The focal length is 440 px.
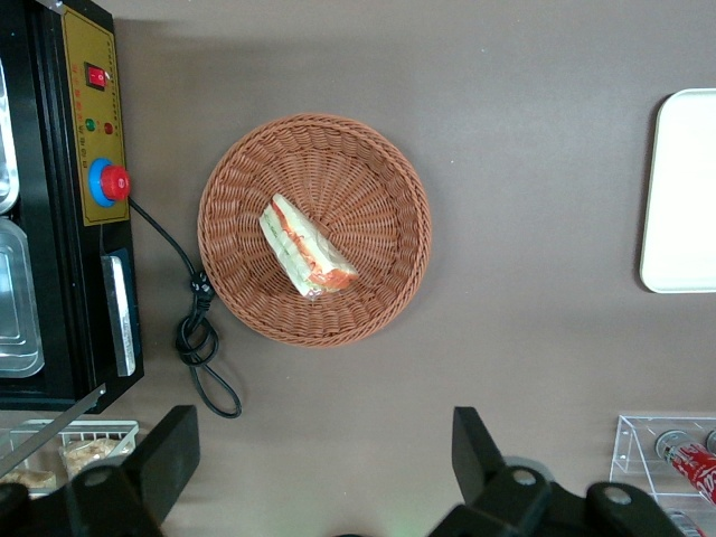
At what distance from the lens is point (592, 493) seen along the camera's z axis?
0.098 metres

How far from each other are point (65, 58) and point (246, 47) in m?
0.203

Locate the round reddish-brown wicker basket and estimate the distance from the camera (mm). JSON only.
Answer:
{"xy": [380, 168], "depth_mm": 546}

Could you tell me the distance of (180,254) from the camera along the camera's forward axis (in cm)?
60.1

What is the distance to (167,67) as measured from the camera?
1.829 feet

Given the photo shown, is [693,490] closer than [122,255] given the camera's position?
No

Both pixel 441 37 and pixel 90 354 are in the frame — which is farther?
pixel 441 37

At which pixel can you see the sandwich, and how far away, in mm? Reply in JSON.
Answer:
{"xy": [304, 247], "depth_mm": 498}

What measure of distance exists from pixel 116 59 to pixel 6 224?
0.249m

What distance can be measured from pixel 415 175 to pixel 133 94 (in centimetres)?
38.4

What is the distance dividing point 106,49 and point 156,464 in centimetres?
57.4

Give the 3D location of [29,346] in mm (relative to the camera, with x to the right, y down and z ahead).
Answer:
(-383, 83, 498)

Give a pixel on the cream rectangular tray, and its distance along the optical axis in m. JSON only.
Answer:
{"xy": [684, 191], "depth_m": 0.572}

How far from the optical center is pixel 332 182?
0.563 m

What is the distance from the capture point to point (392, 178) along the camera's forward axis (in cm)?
54.2

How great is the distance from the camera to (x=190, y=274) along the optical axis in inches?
23.73

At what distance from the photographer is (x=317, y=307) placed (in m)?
0.600

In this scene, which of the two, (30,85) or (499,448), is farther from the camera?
(499,448)

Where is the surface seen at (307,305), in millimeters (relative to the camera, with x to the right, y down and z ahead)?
(-74, 44, 600)

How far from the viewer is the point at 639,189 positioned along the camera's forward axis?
1.892ft
